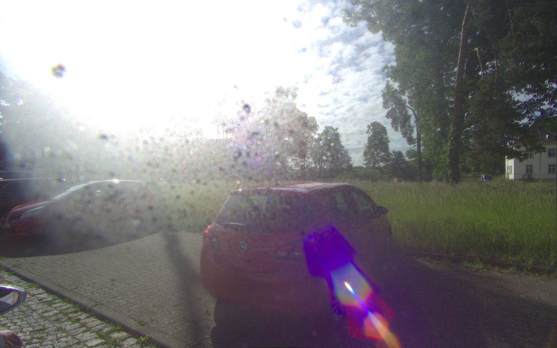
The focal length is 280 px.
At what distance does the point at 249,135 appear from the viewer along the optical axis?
70623 mm

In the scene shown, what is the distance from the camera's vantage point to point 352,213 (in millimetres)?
3653

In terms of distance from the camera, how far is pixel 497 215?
6057 mm

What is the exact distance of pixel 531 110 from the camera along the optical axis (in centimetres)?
2149

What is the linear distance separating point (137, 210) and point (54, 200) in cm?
218

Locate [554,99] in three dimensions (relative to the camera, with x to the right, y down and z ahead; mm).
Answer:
(20199, -5658, 20866)

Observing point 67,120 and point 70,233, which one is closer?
point 70,233

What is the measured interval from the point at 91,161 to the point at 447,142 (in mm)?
78367

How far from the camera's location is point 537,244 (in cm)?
499

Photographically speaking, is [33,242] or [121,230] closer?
[33,242]

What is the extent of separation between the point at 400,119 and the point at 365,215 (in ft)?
149

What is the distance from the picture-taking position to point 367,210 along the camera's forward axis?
4.16 m

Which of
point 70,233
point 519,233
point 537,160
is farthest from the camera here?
point 537,160

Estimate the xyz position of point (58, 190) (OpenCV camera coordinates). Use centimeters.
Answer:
(-642, 31, 828)

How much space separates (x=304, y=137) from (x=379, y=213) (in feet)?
163

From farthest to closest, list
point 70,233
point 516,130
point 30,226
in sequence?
1. point 516,130
2. point 70,233
3. point 30,226

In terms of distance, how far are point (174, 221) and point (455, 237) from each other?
7751 millimetres

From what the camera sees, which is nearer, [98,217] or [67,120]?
[98,217]

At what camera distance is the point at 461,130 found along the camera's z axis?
68.3ft

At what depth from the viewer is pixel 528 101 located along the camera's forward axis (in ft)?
71.8

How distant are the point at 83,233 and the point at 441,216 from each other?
9270 millimetres

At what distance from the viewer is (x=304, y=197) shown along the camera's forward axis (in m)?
3.01

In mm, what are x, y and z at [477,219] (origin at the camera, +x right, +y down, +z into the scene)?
(4048, 800, 5819)
